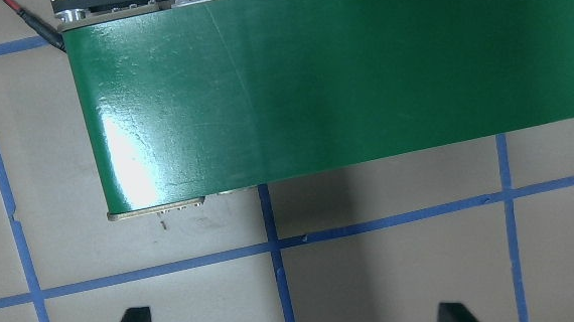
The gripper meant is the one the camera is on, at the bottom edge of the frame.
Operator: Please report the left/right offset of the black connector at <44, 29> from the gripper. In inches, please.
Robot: left by 8.0 in
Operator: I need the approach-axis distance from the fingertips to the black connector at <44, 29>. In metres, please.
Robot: ~0.273 m
